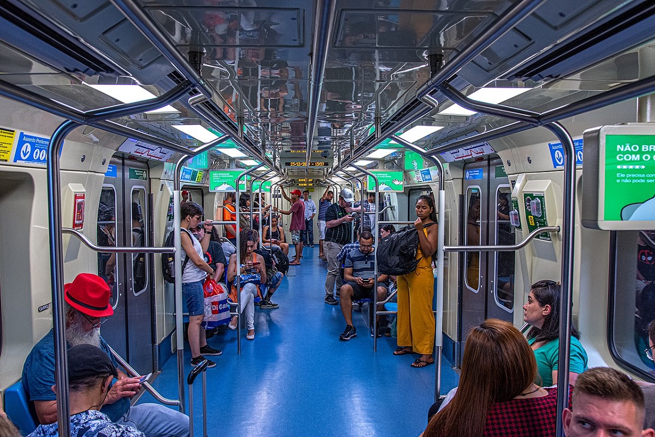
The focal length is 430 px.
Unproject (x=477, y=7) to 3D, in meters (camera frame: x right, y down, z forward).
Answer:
(0.55, -0.78, 1.60)

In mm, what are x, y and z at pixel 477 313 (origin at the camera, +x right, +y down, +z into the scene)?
(1962, 1236, 5656)

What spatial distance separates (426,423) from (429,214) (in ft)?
7.40

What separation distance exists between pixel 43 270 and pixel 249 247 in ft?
13.0

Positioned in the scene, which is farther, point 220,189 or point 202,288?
point 220,189

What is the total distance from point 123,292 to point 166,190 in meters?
1.46

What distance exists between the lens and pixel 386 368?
5.23m

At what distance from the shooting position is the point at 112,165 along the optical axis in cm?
459

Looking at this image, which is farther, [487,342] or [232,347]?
[232,347]

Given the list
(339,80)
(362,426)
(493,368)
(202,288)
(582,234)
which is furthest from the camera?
(202,288)

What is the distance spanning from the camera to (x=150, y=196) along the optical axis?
18.2 feet

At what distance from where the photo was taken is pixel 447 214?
6035mm

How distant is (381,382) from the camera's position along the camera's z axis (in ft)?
15.9

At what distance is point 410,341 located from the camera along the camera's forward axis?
566cm

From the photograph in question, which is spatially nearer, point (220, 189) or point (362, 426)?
point (362, 426)

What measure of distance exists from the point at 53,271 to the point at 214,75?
153cm

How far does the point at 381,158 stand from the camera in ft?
27.5

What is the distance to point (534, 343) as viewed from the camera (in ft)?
9.14

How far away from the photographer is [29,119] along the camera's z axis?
275 cm

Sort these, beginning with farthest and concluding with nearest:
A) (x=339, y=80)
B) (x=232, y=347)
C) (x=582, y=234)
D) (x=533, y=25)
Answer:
(x=232, y=347) → (x=582, y=234) → (x=339, y=80) → (x=533, y=25)

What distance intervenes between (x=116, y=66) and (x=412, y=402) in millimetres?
3926

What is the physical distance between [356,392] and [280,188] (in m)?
11.6

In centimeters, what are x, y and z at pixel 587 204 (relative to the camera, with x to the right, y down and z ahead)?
(107, -6, 179)
